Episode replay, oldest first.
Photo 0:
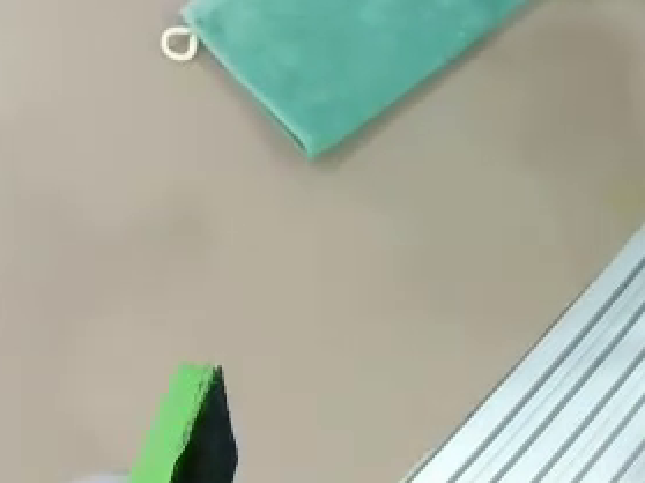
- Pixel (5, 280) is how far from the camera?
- 0.623 m.
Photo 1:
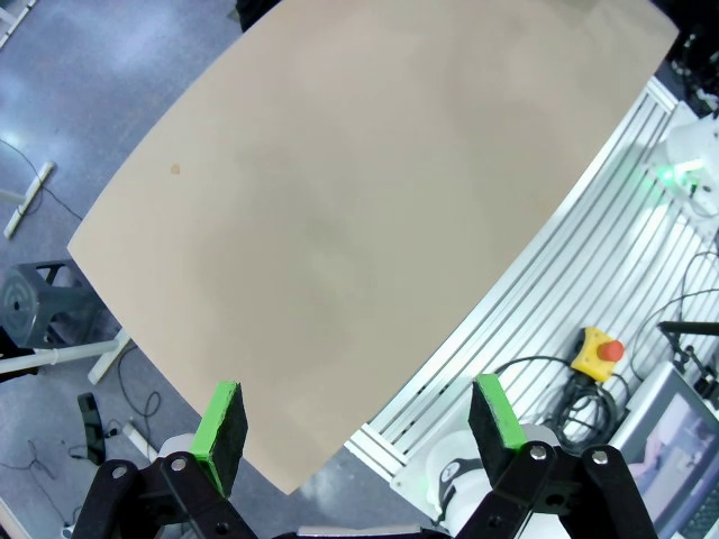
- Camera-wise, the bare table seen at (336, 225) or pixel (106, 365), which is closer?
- The bare table seen at (336, 225).
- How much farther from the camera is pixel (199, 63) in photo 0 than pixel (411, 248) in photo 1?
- 0.091 m.
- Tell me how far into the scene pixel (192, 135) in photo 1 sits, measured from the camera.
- 0.618 m.
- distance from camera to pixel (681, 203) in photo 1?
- 0.673 m.
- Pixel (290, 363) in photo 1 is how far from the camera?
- 0.587 m.
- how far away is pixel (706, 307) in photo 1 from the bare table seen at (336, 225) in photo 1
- 0.819 m.
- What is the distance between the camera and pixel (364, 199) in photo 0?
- 0.656 m.
